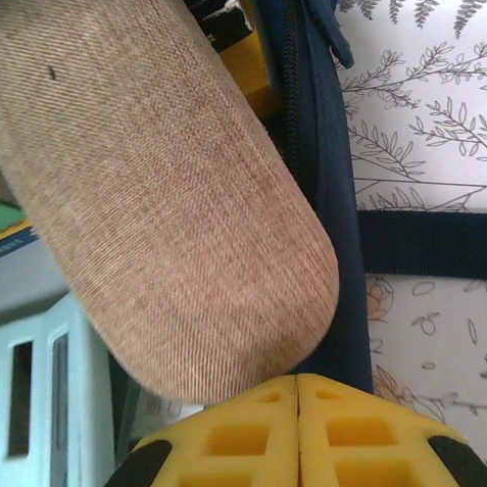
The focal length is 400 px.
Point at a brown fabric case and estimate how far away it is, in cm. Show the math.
Position in the image: (168, 201)
Edges: (40, 236), (249, 108)
Apparent span = sqrt((249 - 40)^2 + (236 - 108)^2) = 245 px
Actual span: about 5.8 cm
Depth = focal length * actual span / apparent span = 400 * 5.8 / 245 = 9.5 cm
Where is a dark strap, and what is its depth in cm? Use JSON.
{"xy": [484, 245], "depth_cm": 14.4}
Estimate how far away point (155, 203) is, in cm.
8.7
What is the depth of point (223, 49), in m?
0.13
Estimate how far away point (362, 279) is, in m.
0.12
